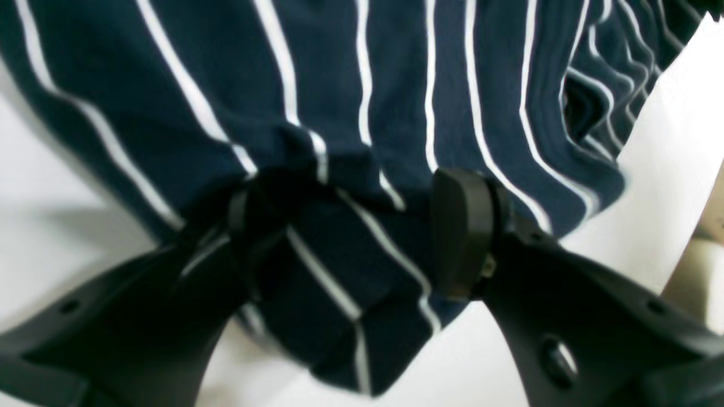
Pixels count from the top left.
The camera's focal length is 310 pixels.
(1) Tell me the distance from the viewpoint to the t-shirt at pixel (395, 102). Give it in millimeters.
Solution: 117 mm.
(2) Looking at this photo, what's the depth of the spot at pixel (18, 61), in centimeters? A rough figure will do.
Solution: 7 cm.
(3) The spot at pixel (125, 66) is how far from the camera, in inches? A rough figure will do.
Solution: 3 in.
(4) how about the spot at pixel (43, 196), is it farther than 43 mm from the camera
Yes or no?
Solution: Yes.
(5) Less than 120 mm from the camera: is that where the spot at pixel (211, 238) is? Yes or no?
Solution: Yes.
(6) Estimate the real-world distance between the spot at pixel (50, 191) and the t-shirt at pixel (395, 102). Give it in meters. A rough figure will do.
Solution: 0.11 m.
